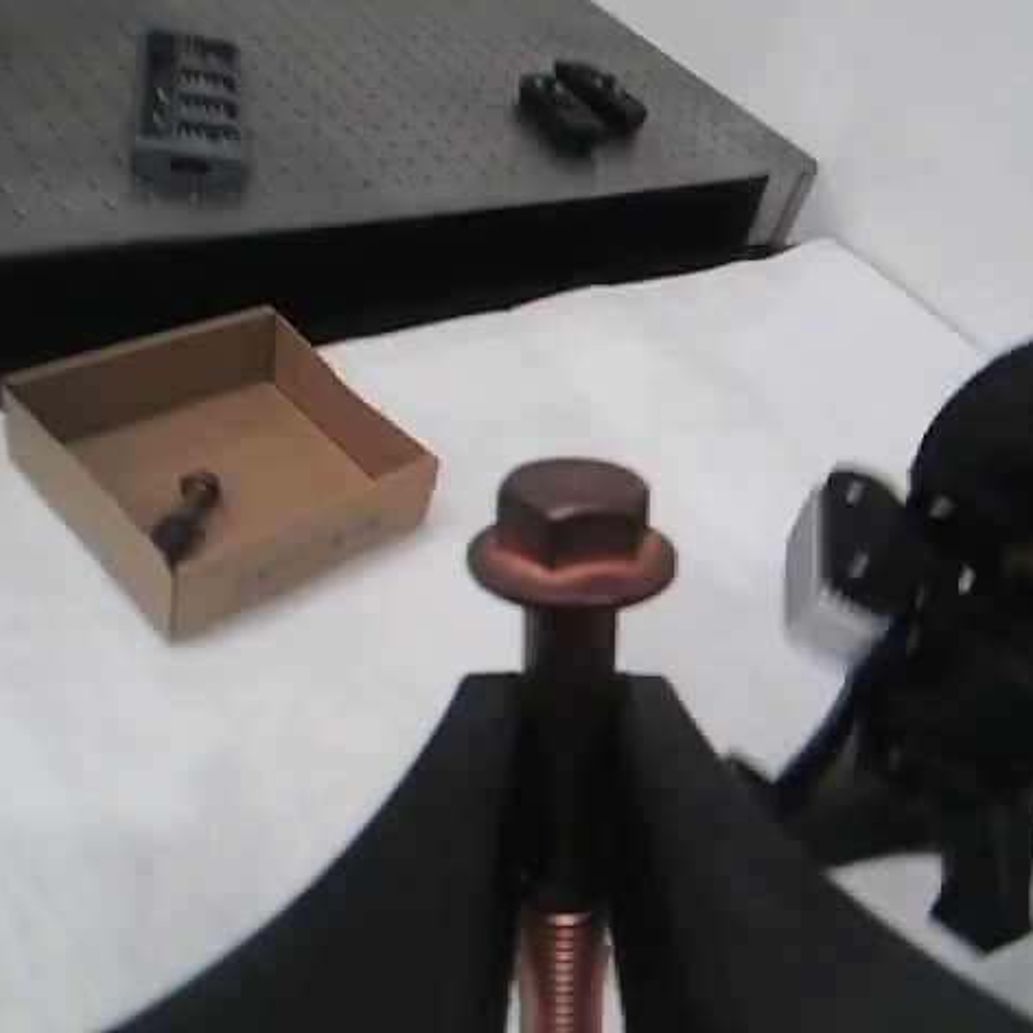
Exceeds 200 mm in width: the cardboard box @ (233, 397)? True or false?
False

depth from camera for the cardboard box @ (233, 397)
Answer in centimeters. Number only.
57.1

